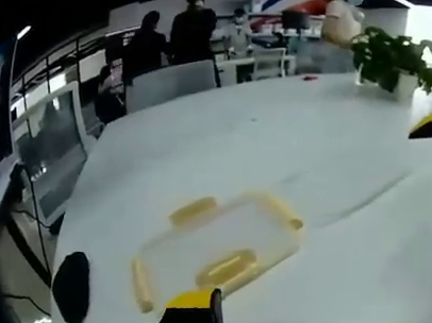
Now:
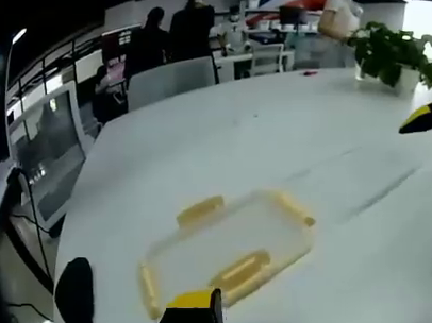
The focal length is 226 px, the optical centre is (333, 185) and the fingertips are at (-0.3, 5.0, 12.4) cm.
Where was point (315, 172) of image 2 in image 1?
[307, 176]
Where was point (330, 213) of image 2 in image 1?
[320, 215]
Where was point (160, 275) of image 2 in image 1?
[153, 271]
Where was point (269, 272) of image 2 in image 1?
[256, 270]
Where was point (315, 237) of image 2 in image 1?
[303, 238]
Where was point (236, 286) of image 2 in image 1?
[223, 282]
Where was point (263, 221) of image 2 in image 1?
[253, 222]
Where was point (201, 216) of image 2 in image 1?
[193, 215]
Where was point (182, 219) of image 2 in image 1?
[174, 218]
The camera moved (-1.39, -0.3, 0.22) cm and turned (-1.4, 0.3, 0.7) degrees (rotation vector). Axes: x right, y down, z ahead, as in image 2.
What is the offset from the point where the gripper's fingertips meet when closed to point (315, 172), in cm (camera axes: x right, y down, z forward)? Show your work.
Same point in image 1: (307, 176)
Lens distortion: small
With the camera's turn undone = (307, 176) rotated by (1.4, -0.3, -0.7) degrees = (306, 171)
Shift in x = 306 − 315 = -9 px, too small to triangulate
Depth by eye ≈ 33.8 cm
Right of the camera = (x − centre x) × depth / focal length = (315 − 333) × 33.8 / 226 = -2.7 cm
Down from the camera = (y − centre y) × depth / focal length = (172 − 185) × 33.8 / 226 = -1.9 cm
Offset = (right, down, depth) − fingertips = (-2.7, -1.9, 33.8) − (-0.3, 5.0, 12.4) = (-2.4, -6.9, 21.4) cm
Between the fingers? no
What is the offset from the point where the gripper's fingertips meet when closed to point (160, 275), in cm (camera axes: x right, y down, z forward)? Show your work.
Same point in image 1: (153, 271)
Lens distortion: too large to triangulate
Depth by eye ≈ 17.0 cm
Right of the camera ≈ -18.0 cm
Down from the camera ≈ 9.5 cm
Offset = (right, down, depth) − fingertips = (-18.0, 9.5, 17.0) − (-0.3, 5.0, 12.4) = (-17.7, 4.5, 4.6) cm
Between the fingers? no
